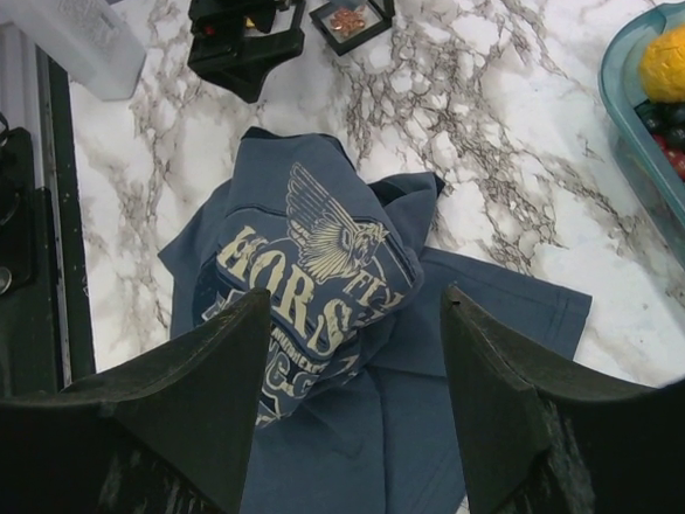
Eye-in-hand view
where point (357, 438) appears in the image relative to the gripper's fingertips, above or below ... Below
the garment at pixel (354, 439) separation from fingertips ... 8.9 in
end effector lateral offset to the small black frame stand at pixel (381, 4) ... Right by 0.8 in
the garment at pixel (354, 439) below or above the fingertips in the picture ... Below
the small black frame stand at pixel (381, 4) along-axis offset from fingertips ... 17.0 in
